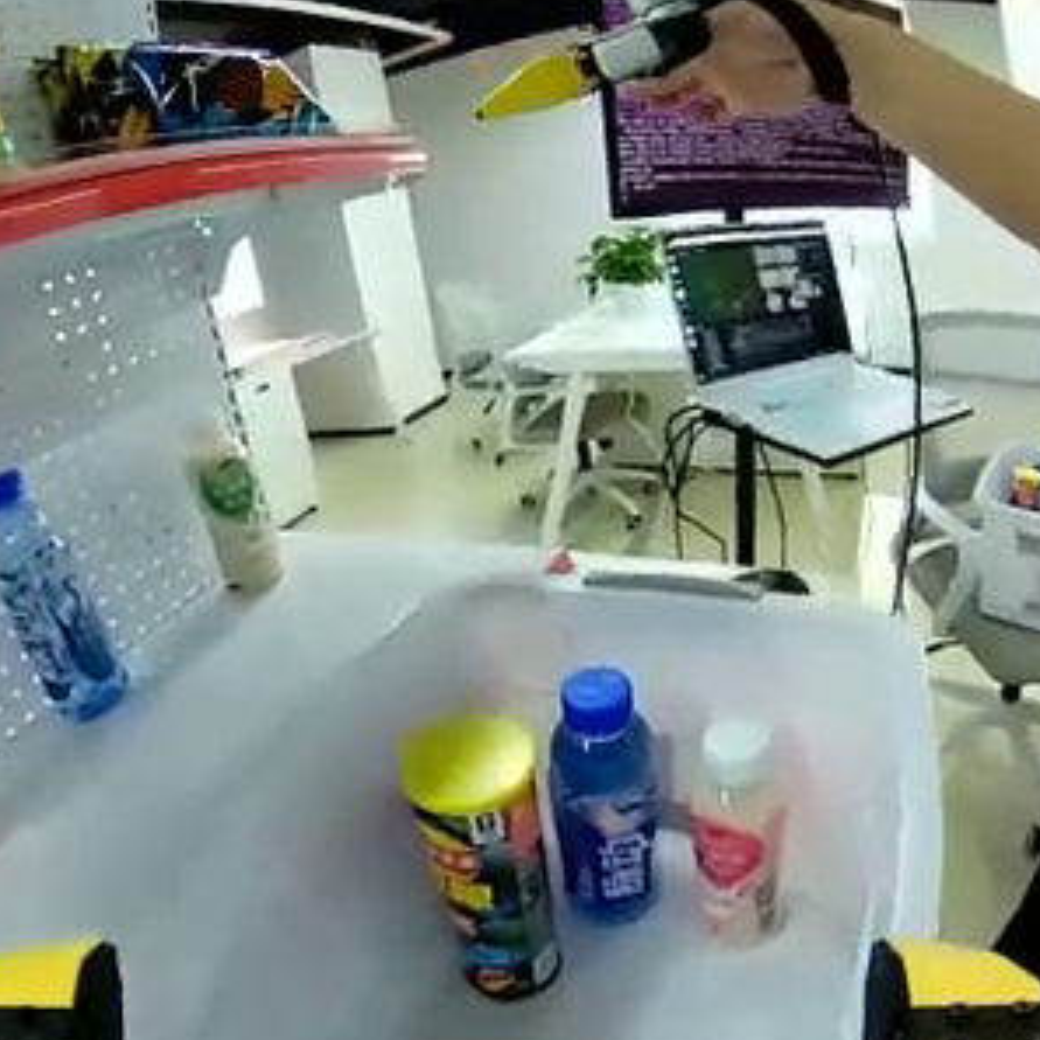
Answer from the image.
Cropping away the upper part of the picture bit by bit, which of the pale drink bottle at (236, 509) or the yellow-lidded can at (477, 856) is the last to remain?
a: the pale drink bottle
b: the yellow-lidded can
Answer: b
A robot reported the blue-capped bottle at (604, 793) as the more distant object compared with the pale drink bottle at (236, 509). Was that report accurate?
a: no
b: yes
Answer: a
Between the yellow-lidded can at (477, 856) and the pink label at (737, 828), which has the larger pixel column number, counting from the image's left edge: the pink label at (737, 828) or the yellow-lidded can at (477, 856)?
a: the yellow-lidded can
b: the pink label
Answer: b
As a shutter curtain closes across the frame starting from the right, which is hidden last, the blue-capped bottle at (604, 793) or the pale drink bottle at (236, 509)?
a: the blue-capped bottle
b: the pale drink bottle
Answer: b
When handing tools across in bottom-to-top image order, which of the yellow-lidded can at (477, 856) or the pale drink bottle at (236, 509) passes over first?
a: the yellow-lidded can
b: the pale drink bottle
Answer: a
Someone says the pale drink bottle at (236, 509) is farther from the camera than the yellow-lidded can at (477, 856). Are they right?
a: yes
b: no
Answer: a
